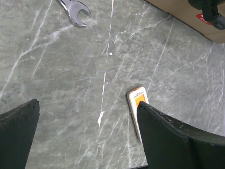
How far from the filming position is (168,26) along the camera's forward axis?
0.466 metres

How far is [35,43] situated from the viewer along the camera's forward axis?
0.255 m

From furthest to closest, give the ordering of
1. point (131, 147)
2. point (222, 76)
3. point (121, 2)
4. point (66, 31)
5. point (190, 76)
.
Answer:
point (222, 76) > point (190, 76) > point (131, 147) > point (121, 2) > point (66, 31)

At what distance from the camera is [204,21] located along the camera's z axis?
465 millimetres

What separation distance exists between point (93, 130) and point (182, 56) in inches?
13.77

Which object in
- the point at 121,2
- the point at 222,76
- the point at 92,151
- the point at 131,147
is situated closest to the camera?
the point at 92,151

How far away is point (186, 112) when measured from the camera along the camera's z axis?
537mm

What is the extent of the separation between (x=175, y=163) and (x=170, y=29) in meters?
0.452

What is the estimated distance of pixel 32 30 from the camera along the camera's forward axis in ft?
0.824

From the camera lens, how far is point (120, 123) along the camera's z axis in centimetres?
37.2

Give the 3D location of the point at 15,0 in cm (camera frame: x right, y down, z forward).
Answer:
(-14.8, -12.9, 23.5)

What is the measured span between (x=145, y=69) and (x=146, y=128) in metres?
0.301

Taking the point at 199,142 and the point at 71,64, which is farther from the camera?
the point at 71,64

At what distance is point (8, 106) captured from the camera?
0.235 meters

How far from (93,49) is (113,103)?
121 millimetres

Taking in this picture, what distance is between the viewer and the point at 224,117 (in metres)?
0.711

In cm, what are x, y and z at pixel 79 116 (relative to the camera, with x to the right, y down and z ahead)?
(-6.3, 6.0, 30.9)

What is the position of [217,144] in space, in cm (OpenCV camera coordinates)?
(3.4, 2.0, 5.7)

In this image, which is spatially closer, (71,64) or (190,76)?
(71,64)

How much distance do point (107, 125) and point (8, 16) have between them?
0.267 metres

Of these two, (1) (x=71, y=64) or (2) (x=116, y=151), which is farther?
(2) (x=116, y=151)

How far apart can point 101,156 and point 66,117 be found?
119 millimetres

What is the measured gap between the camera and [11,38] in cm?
23.4
